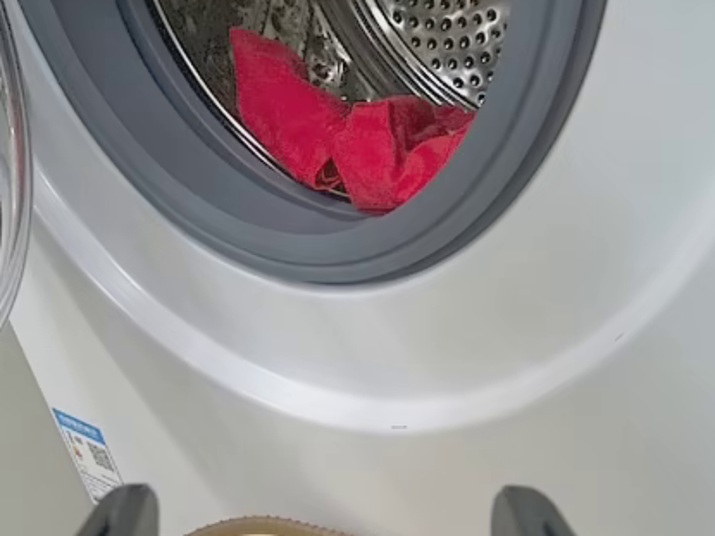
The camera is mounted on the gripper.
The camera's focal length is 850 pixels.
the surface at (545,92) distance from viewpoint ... 316 mm
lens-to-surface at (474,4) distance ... 632 mm
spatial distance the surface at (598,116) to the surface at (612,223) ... 40 mm
